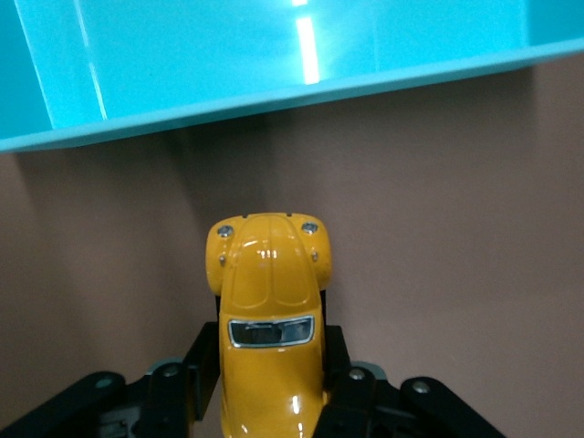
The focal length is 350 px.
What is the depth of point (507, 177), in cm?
23.8
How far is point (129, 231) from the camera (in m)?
0.236
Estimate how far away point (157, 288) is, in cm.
24.4
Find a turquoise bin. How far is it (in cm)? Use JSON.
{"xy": [94, 72], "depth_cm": 21.6}
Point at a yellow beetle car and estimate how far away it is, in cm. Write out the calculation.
Position in the image: (268, 259)
Edge pixels: (219, 325), (323, 325)
Size in the image = 323 − 219 = 104 px
Physical size ≈ 3.8 cm
Distance from the camera = focal length × physical size / size in the image = 350 × 3.8 / 104 = 12.8 cm
